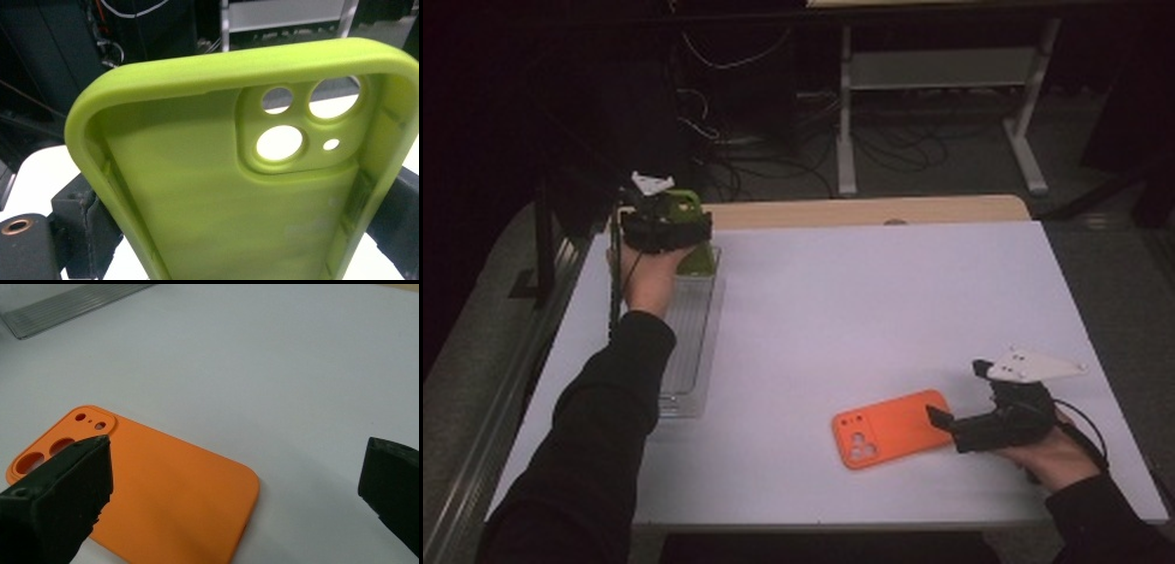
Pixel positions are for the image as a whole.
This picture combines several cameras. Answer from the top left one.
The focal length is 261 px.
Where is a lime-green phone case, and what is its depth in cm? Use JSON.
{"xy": [251, 175], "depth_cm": 7.6}
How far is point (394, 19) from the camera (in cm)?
198.1
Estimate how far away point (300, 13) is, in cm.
150.7
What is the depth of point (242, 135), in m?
0.069
